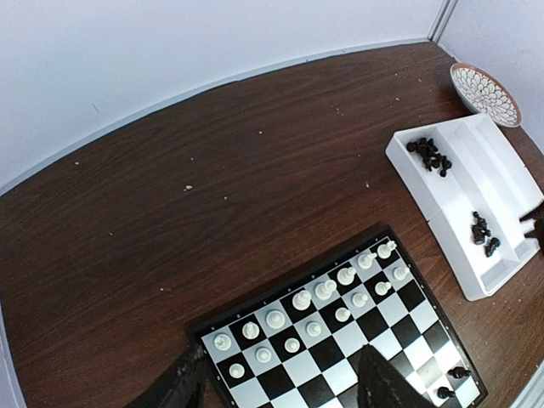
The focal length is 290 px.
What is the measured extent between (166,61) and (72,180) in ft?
0.804

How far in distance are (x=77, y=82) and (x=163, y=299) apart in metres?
0.353

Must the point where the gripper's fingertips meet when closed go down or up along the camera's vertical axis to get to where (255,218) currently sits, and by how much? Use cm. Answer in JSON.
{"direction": "up", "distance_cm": 4.6}

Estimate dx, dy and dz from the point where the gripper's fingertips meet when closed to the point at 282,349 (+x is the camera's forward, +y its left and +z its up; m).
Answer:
(0.189, -0.002, -0.094)

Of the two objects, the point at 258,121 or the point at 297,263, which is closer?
the point at 297,263

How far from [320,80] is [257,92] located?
12.5 cm

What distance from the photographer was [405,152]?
0.379 meters

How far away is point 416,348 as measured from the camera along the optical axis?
287mm

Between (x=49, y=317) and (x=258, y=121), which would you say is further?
(x=258, y=121)

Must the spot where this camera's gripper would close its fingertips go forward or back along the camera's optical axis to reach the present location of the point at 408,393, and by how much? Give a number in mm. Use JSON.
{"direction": "back", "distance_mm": 33}

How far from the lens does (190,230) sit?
13.84 inches

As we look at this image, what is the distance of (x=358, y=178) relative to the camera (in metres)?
0.402

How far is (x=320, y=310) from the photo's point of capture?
302 millimetres

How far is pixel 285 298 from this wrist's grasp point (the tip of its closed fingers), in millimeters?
219

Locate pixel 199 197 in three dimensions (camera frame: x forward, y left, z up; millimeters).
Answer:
(372, 107, 20)

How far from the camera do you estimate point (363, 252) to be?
33.5cm

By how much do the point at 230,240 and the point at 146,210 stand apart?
0.410 feet

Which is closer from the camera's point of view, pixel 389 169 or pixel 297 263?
pixel 297 263

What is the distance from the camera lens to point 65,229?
1.107ft

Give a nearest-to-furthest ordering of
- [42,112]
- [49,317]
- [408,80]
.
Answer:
[49,317] → [42,112] → [408,80]

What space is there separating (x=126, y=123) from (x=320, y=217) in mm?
360

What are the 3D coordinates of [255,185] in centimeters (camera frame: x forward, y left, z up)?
(38.6, 3.2, 3.6)

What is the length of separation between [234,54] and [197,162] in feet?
0.739

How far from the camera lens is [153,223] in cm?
35.1

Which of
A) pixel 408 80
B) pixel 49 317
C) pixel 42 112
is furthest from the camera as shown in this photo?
pixel 408 80

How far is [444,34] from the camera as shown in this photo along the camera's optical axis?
63.9 cm

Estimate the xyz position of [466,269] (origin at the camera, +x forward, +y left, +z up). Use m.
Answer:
(0.320, -0.248, -0.076)
